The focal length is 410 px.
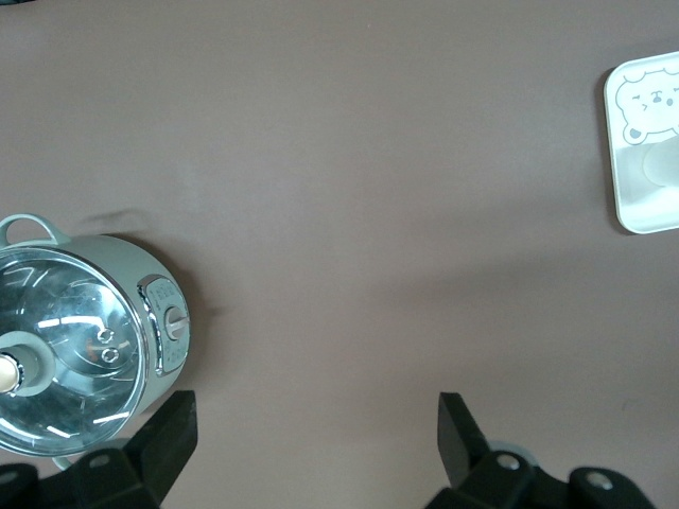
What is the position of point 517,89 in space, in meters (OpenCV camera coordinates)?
(0.228, -0.222, 0.533)

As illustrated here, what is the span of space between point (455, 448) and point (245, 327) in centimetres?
48.8

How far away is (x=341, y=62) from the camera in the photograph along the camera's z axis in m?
0.54

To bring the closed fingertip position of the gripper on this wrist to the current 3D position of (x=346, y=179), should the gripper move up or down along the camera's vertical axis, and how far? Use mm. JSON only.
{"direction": "up", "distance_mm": 169}

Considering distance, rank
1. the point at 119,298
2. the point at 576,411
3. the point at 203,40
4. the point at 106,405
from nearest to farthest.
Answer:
the point at 119,298 → the point at 106,405 → the point at 203,40 → the point at 576,411

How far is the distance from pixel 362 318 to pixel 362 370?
0.08 m

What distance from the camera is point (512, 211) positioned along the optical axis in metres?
0.55

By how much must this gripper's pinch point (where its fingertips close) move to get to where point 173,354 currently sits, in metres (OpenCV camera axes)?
(-0.197, 0.055, 0.336)

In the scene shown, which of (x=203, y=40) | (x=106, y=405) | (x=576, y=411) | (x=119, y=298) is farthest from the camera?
(x=576, y=411)

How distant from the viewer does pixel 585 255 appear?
55.6cm

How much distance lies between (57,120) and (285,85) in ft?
1.03

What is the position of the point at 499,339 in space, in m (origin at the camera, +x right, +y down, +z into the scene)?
(0.219, 0.113, 0.573)

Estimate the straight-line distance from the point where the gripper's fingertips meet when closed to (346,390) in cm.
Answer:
44.3

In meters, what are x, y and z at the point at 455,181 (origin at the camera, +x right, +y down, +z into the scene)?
(0.151, -0.103, 0.550)

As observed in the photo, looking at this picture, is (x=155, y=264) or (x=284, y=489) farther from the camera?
(x=284, y=489)

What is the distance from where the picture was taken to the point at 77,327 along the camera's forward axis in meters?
0.50

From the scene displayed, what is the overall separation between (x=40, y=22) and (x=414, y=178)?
0.54 m

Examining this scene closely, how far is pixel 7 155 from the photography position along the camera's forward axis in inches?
22.10

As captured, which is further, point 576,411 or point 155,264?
point 576,411

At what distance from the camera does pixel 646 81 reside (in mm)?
523

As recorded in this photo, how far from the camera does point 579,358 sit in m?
0.57

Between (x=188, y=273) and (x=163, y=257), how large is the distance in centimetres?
4.1

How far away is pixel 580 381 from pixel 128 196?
0.68m

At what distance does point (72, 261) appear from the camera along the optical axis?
443 mm

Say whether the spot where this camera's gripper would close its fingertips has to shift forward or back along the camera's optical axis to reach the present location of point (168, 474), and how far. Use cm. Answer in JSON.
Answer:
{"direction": "back", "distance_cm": 3.8}

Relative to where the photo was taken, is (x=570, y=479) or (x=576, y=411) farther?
(x=576, y=411)

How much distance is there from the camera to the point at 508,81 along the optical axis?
0.53 m
